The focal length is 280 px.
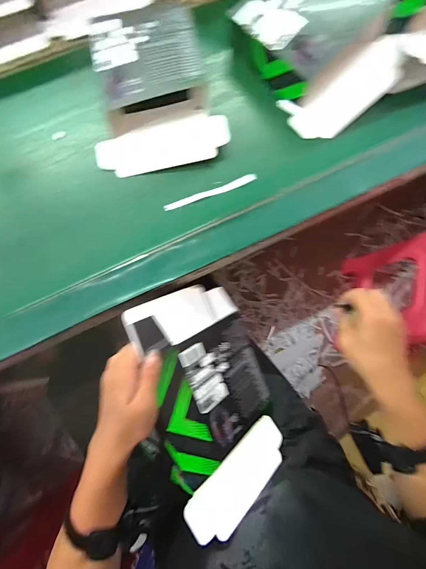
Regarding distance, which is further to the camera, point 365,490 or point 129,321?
point 365,490

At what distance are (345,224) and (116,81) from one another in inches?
41.72

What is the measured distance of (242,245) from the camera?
1.408 ft

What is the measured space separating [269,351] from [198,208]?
0.81 meters

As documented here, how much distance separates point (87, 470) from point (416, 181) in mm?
1571

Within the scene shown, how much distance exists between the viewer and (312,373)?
1.10 m

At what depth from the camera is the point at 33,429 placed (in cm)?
109.9

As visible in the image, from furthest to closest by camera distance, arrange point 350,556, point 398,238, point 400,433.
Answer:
point 398,238
point 400,433
point 350,556

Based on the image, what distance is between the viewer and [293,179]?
478 mm

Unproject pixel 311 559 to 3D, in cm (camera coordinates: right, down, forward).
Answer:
(10.1, 28.3, 28.3)

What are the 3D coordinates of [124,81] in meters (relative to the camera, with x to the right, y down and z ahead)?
(-0.132, -0.302, 0.427)

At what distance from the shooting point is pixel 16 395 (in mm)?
1067

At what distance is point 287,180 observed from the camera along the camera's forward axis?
476 mm

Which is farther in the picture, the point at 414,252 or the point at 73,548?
the point at 414,252

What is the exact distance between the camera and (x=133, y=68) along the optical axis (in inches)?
16.92

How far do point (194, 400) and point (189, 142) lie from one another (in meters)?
0.40

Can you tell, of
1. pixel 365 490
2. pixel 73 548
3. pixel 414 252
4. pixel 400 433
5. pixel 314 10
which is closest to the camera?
pixel 73 548

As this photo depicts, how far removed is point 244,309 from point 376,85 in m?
0.85

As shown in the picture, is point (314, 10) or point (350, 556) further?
point (314, 10)

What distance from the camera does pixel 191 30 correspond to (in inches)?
17.29

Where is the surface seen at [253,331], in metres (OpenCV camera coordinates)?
(0.165, 0.192, 1.142)

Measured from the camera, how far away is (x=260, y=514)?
354mm

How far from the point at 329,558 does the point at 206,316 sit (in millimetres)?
320
